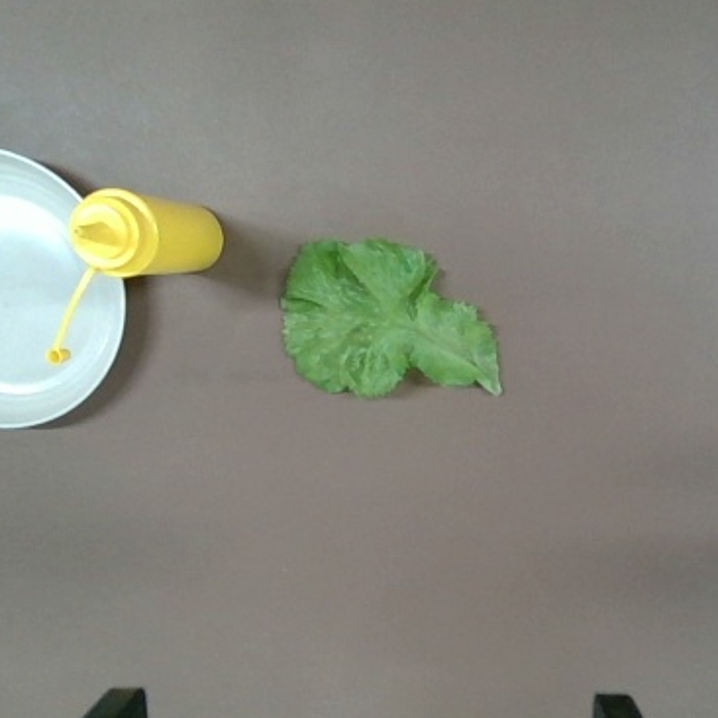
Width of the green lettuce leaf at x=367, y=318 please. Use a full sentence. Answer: The real width of the green lettuce leaf at x=367, y=318 is roughly 14.0 centimeters.
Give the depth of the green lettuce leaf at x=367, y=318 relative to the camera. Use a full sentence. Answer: The green lettuce leaf at x=367, y=318 lies at roughly 54.7 centimeters from the camera.
